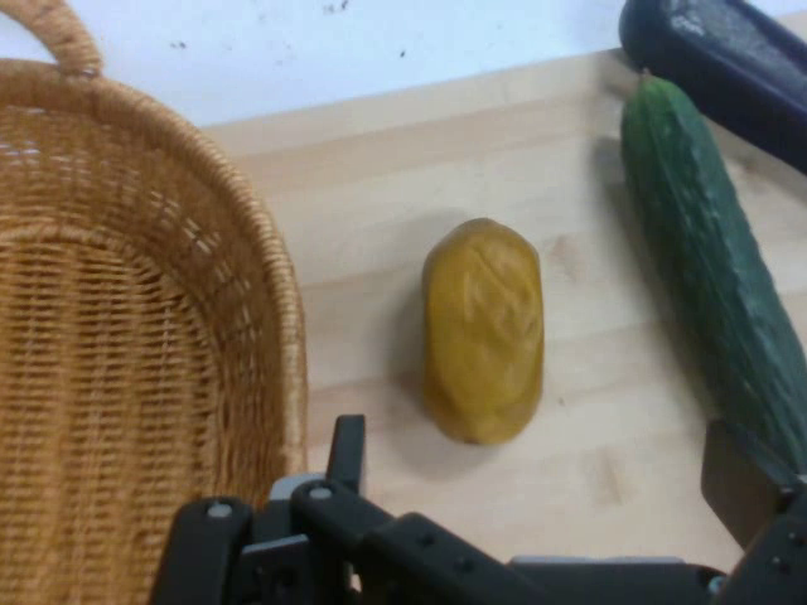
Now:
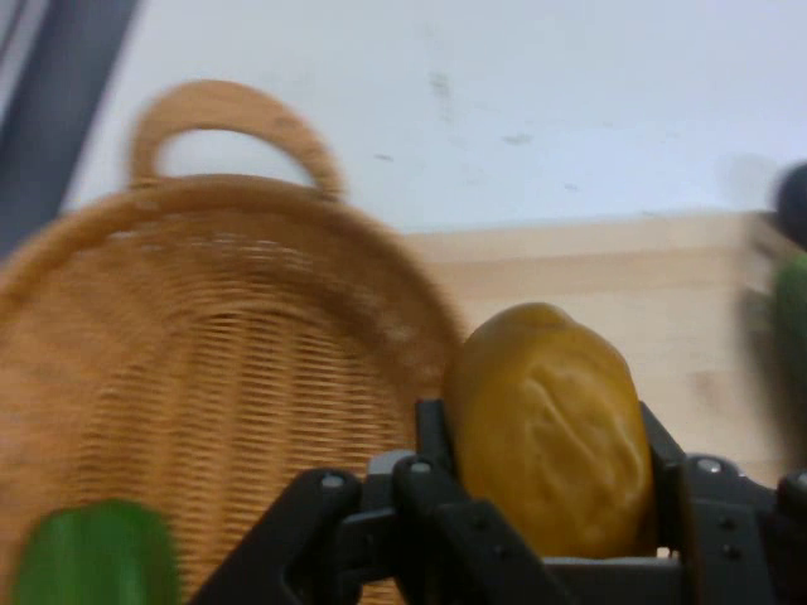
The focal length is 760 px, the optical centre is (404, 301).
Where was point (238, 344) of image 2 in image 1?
[4, 285]
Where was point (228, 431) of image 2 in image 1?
[1, 390]
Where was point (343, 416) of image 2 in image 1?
[144, 353]
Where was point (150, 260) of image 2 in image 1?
out of view
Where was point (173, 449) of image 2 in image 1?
out of view
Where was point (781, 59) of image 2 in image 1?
out of view
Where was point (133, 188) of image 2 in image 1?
out of view
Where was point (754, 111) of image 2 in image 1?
out of view
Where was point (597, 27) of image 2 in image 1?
out of view
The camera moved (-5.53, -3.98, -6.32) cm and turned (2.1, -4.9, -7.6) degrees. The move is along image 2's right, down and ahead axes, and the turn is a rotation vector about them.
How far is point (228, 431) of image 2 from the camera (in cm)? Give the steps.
Match in image 1: (1, 390)
Lens distortion: small
Without the rotation = (1, 390) rotated by (-2.1, 4.9, 7.6) degrees = (70, 366)
Shift in x = 70 − 228 = -158 px
Pixels from centre = 70 − 404 = -334 px
Depth = (focal length × move right − pixels from centre × move ahead) ÷ shift = (760 × (-5.53) − (-334) × (-6.32)) ÷ (-158) = (-4202.8 − 2110.88) ÷ (-158) = -6313.68 ÷ (-158) = 40.0 cm
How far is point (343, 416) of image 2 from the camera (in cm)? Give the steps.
Match in image 1: (144, 353)
Lens distortion: small
Without the rotation = (144, 353) rotated by (-2.1, 4.9, 7.6) degrees = (208, 349)
Shift in x = 208 − 343 = -135 px
Pixels from centre = 208 − 404 = -196 px
Depth = (focal length × move right − pixels from centre × move ahead) ÷ shift = (760 × (-5.53) − (-196) × (-6.32)) ÷ (-135) = (-4202.8 − 1238.72) ÷ (-135) = -5441.52 ÷ (-135) = 40.3 cm
